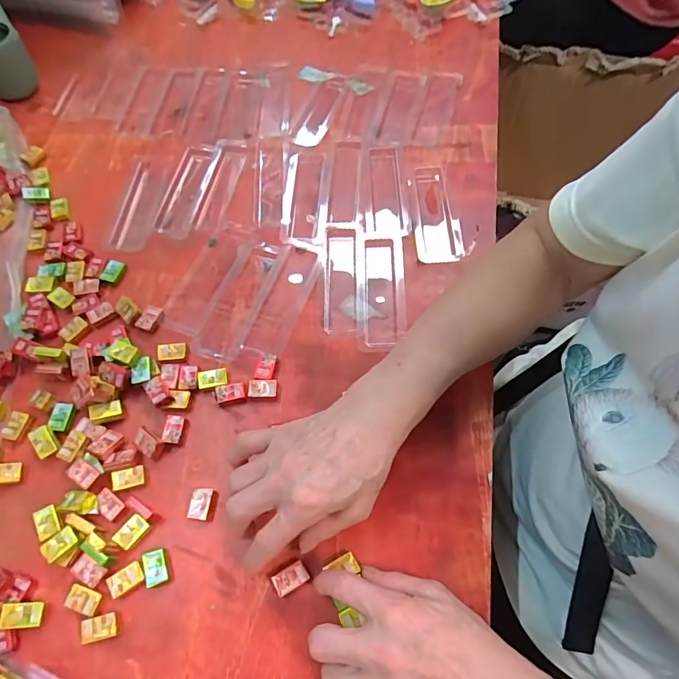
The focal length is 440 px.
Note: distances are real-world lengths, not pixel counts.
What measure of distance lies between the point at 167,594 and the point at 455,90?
0.637 meters

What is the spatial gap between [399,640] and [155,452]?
246 millimetres

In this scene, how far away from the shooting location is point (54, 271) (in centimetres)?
47.2

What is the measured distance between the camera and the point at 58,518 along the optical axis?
1.114 ft

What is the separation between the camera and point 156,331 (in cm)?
43.2

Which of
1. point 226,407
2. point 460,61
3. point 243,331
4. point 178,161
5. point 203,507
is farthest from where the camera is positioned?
point 460,61

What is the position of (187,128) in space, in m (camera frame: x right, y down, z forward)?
(-0.182, -0.244, 0.588)

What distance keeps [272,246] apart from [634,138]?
317 millimetres

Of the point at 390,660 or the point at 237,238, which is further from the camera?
the point at 237,238

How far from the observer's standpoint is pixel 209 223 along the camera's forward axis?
0.500 metres

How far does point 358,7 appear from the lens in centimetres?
68.3

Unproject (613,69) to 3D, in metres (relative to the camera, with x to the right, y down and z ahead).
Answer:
(0.482, -0.457, 0.845)

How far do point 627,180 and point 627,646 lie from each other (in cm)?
37.3

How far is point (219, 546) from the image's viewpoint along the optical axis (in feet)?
1.079

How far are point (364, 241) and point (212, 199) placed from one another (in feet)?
0.582

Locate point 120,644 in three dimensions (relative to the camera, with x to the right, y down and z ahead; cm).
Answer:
(-15.9, 22.4, 29.4)

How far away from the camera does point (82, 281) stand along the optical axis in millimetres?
465

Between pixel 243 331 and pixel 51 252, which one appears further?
pixel 51 252

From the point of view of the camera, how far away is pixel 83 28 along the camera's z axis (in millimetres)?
725

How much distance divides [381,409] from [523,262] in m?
0.161

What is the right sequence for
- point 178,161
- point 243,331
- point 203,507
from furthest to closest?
1. point 178,161
2. point 243,331
3. point 203,507

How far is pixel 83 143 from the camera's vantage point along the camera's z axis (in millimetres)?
580

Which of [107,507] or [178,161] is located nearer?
[107,507]
